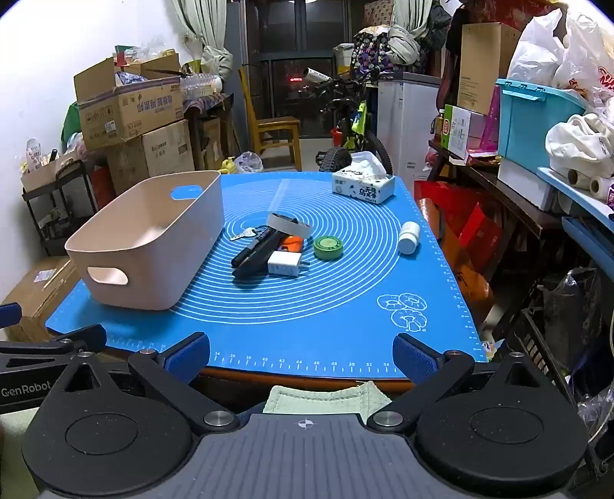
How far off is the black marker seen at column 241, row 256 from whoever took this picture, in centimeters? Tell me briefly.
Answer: It's about 46.7 cm away.
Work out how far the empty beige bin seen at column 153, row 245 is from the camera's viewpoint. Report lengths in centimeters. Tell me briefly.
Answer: About 31.4 cm.
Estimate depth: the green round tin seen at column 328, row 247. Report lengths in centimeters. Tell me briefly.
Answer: Around 47.0 cm.
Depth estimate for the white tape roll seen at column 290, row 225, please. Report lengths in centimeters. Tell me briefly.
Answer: Looks like 47.8 cm.
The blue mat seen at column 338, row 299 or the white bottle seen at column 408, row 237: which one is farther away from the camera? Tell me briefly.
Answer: The white bottle.
